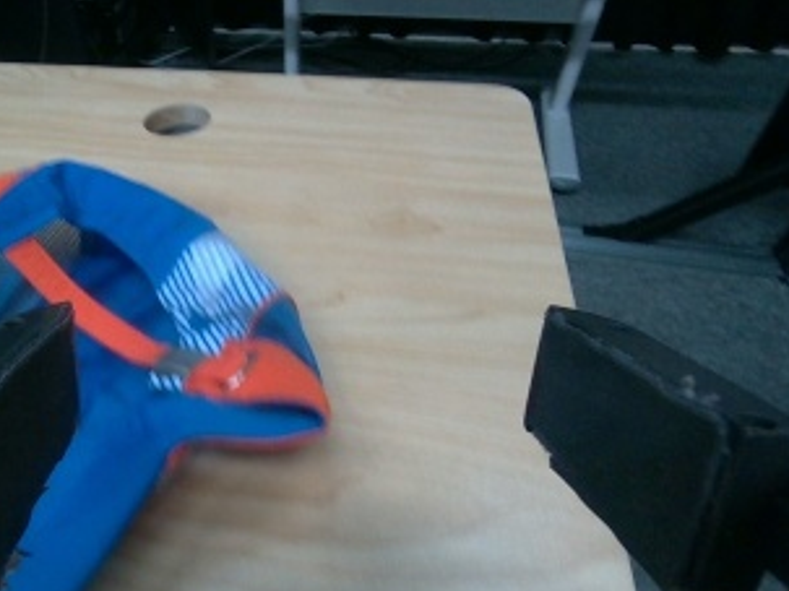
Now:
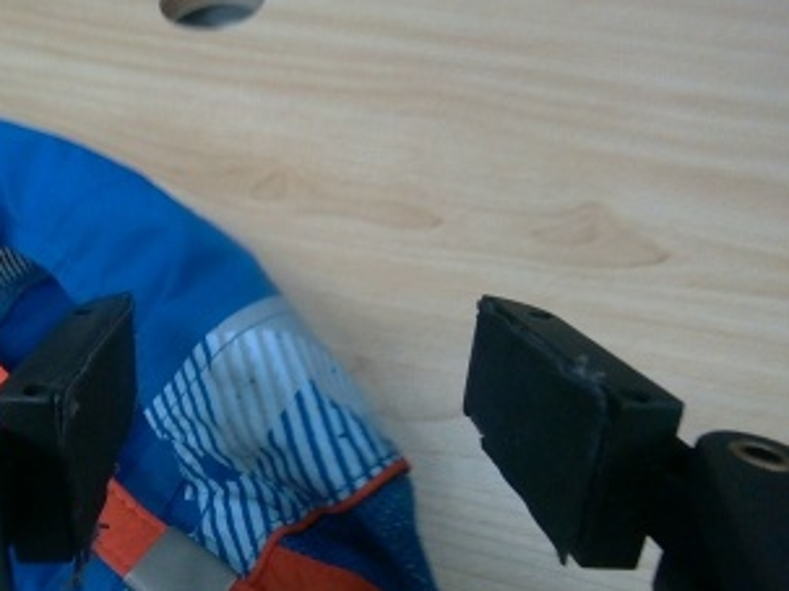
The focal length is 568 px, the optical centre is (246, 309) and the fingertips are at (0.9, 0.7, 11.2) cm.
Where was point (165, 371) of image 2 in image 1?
[166, 268]
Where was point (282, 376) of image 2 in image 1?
[227, 258]
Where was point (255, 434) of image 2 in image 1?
[216, 286]
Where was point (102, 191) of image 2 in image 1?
[129, 192]
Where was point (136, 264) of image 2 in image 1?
[147, 226]
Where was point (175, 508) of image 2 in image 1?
[175, 343]
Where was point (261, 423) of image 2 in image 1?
[219, 280]
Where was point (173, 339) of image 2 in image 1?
[170, 252]
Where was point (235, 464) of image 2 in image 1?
[206, 309]
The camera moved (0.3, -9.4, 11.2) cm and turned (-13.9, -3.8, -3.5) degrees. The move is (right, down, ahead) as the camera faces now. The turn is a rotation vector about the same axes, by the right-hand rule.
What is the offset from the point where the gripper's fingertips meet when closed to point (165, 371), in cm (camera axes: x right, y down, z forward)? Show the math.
Match in image 1: (166, 268)
Lens distortion: small
Without the rotation = (166, 268) rotated by (13.9, 3.8, 3.5) degrees = (208, 121)
Shift in y = 121 - 371 = -250 px
Pixels from centre = 121 - 309 = -188 px
Depth = (focal length * move down - pixels from centre * move ahead) / shift = (568 * (-9.4) - (-188) * 11.2) / (-250) = (-5339.2 - (-2105.6)) / (-250) = -3233.6 / (-250) = 12.9 cm
Right of the camera = (x - centre x) * depth / focal length = (165 - 246) * 12.9 / 568 = -1.8 cm
Down from the camera = (y - centre y) * depth / focal length = (371 - 309) * 12.9 / 568 = 1.4 cm
From the fingertips = (right, down, depth) - fingertips = (-1.8, 1.4, 12.9) - (0.9, 0.7, 11.2) = (-2.7, 0.7, 1.7) cm
Would closing now pinch that exact spot? maybe
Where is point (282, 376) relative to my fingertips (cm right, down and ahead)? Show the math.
Match in image 1: (227, 258)
Lens distortion: small
Without the rotation = (227, 258) rotated by (13.9, 3.8, 3.5) degrees = (273, 113)
Shift in y = 113 - 376 = -263 px
Pixels from centre = 113 - 309 = -196 px
Depth = (focal length * move down - pixels from centre * move ahead) / shift = (568 * (-9.4) - (-196) * 11.2) / (-263) = (-5339.2 - (-2195.2)) / (-263) = -3144 / (-263) = 12.0 cm
Right of the camera = (x - centre x) * depth / focal length = (282 - 246) * 12.0 / 568 = 0.8 cm
Down from the camera = (y - centre y) * depth / focal length = (376 - 309) * 12.0 / 568 = 1.4 cm
From the fingertips = (right, down, depth) - fingertips = (0.8, 1.4, 12.0) - (0.9, 0.7, 11.2) = (-0.1, 0.7, 0.8) cm
Would closing now pinch that exact spot? yes
